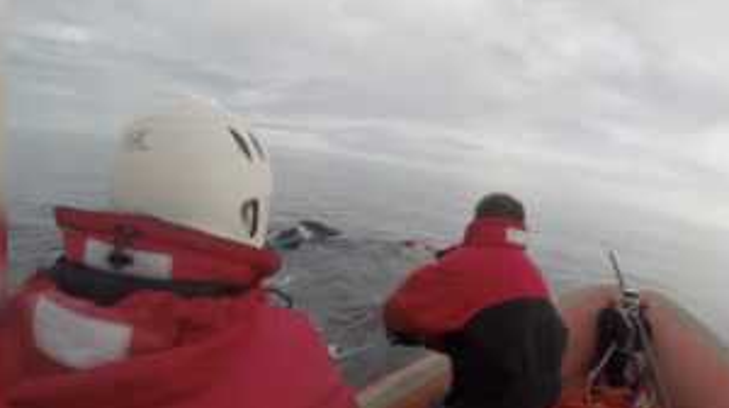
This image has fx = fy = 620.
Q: From where the camera stands, is the white helmet or the person in red jacket at (173, 370) closer?
A: person in red jacket
Q: Guess how far the surface at (489, 258) is from the lens. (in metres)
A: 1.672
Q: Tell me the distance from the camera to the surface at (98, 365). (in metres)
A: 0.954
Q: Along the viewing direction, how far away is the surface at (103, 285)? (in metres)
A: 0.983
